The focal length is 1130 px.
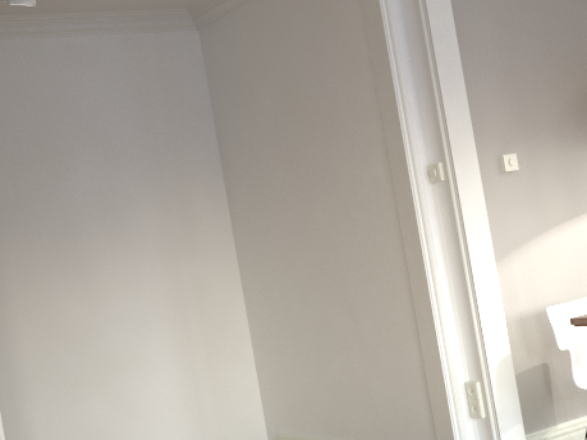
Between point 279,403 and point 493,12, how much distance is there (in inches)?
104

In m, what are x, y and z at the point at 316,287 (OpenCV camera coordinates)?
(0.13, 0.37, 6.19)

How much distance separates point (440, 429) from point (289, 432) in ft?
5.17

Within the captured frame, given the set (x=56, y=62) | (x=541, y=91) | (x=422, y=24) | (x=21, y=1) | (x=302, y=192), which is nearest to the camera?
(x=21, y=1)

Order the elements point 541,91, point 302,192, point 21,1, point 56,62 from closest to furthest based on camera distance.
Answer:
point 21,1, point 541,91, point 302,192, point 56,62

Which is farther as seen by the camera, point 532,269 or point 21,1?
point 532,269

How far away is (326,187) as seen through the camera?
234 inches

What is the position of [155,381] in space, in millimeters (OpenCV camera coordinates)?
(-801, 942, 6663)

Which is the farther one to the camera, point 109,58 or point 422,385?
point 109,58

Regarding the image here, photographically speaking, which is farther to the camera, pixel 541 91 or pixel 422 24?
pixel 541 91

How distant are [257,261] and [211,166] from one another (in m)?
0.67

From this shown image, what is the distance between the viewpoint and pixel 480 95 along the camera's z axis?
551 cm

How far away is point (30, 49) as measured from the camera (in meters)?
6.52

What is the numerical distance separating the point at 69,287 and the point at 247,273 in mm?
1065

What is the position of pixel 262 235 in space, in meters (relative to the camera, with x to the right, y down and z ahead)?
(-0.18, 0.09, 6.66)

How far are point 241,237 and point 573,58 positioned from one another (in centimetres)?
228

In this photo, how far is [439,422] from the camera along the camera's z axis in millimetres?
5324

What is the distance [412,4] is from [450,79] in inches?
15.9

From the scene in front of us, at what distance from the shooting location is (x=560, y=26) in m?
5.81

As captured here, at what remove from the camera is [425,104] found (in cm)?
532

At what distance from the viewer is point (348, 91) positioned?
18.5ft

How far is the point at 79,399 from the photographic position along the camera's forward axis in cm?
645

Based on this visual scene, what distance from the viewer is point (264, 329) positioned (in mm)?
6806
